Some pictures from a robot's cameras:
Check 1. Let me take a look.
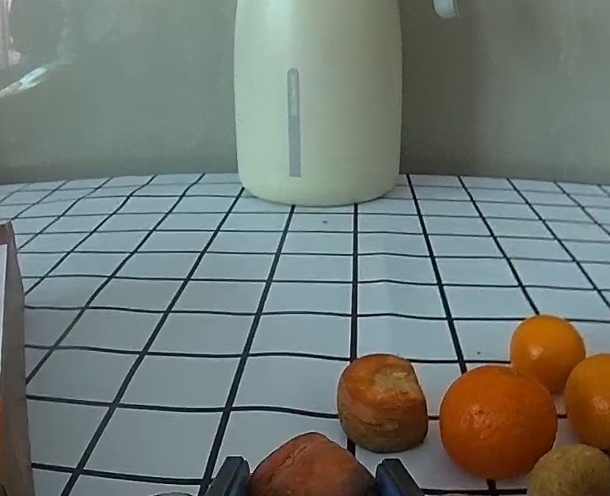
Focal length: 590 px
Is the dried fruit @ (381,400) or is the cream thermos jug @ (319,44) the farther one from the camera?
The cream thermos jug is more distant.

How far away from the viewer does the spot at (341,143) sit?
Its depth is about 0.432 m.

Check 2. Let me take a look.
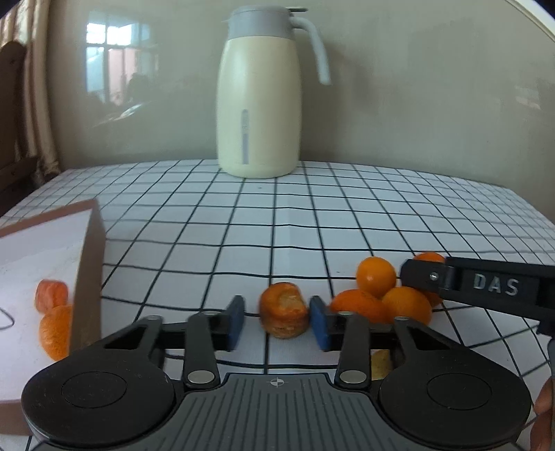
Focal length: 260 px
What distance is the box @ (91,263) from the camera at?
0.163 m or so.

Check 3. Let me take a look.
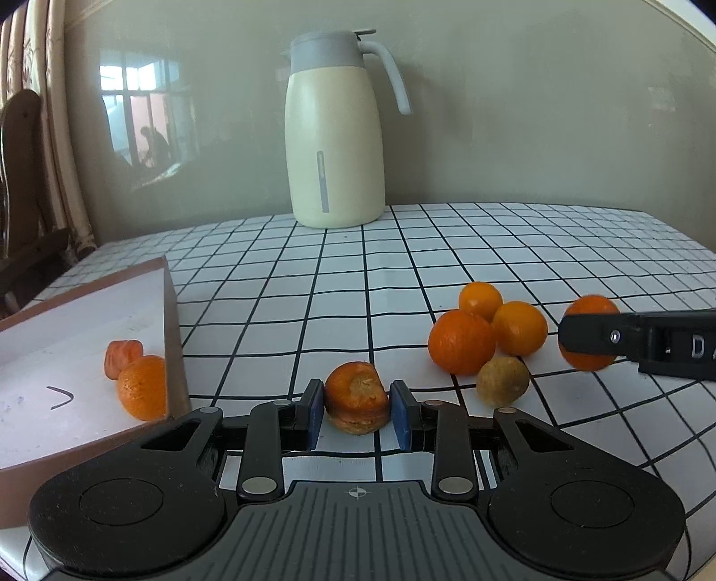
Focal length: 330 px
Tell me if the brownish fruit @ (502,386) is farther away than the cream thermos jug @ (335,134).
no

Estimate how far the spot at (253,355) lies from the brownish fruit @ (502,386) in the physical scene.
I get 0.156 m.

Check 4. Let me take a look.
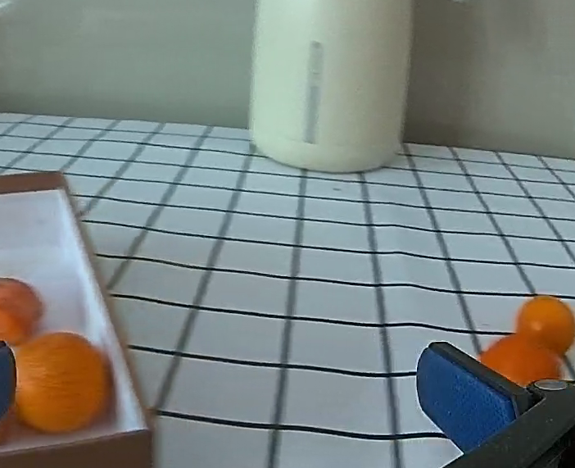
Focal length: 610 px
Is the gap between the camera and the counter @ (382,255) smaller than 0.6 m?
yes

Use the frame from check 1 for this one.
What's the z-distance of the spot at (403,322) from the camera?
Its depth is about 0.282 m.

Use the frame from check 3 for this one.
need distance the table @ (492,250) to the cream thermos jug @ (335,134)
Roughly 0.231 m.

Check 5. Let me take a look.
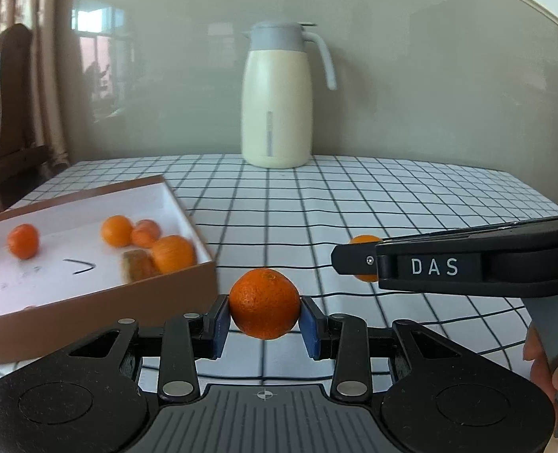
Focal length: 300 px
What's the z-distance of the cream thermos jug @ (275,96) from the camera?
It's roughly 0.469 m from the lens.

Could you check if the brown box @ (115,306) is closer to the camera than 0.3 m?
yes

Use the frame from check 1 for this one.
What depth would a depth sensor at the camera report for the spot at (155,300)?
Somewhere near 0.309 m.

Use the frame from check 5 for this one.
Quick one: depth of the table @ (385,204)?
Maybe 0.411 m.

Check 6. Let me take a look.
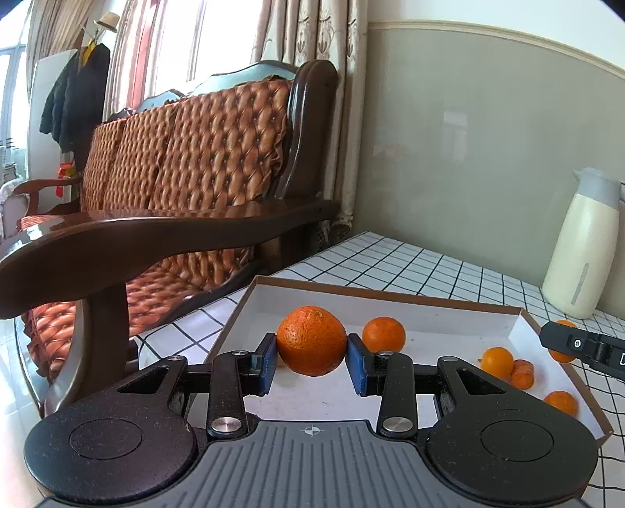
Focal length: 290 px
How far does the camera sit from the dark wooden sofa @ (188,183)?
The depth is 0.707 m.

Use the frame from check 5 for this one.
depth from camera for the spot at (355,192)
Roughly 0.445 m.

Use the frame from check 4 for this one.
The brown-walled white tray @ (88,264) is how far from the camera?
Close to 0.246 m.

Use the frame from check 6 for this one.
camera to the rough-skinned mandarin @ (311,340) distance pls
Estimated at 0.133 m.

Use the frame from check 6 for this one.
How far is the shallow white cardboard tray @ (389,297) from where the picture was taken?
0.306 m or so.

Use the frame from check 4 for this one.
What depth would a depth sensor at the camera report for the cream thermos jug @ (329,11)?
It's about 0.441 m away.

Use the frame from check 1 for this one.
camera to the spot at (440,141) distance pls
Maybe 0.558 m.

